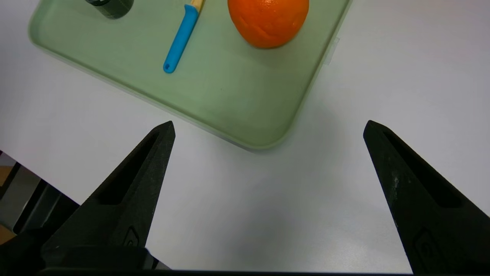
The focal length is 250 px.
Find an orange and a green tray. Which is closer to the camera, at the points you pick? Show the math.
Orange: at (268, 20), depth ≈ 20.5 cm
Green tray: at (237, 85), depth ≈ 26.3 cm
Compare the depths: 20.5 < 26.3
Closer to the camera: orange
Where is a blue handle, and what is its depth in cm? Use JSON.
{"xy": [184, 32], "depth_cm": 27.8}
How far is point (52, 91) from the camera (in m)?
0.320
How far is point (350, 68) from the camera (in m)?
0.243
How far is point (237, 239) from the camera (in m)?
0.239
